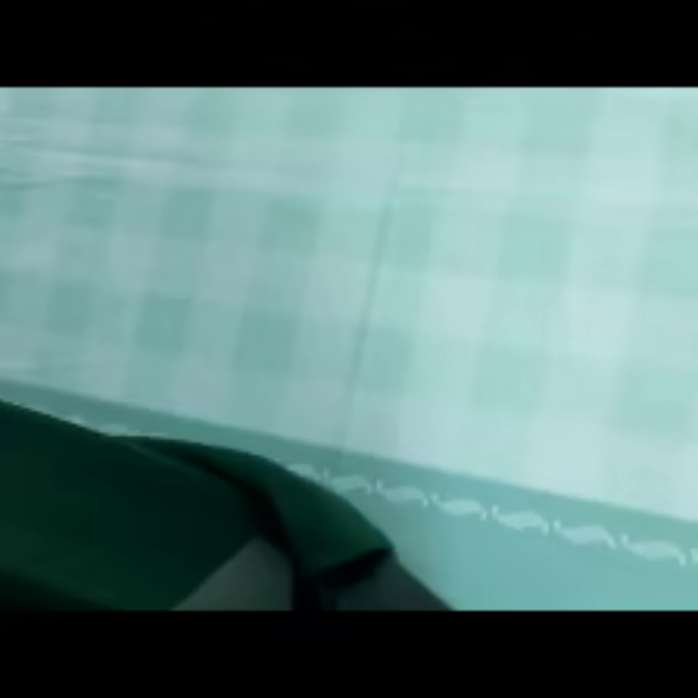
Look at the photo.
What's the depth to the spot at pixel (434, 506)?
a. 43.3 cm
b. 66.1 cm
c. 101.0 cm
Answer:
a. 43.3 cm
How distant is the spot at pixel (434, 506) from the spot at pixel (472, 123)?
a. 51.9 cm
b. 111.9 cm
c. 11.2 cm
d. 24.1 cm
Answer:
d. 24.1 cm
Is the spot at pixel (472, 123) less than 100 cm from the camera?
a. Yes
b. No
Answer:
a. Yes
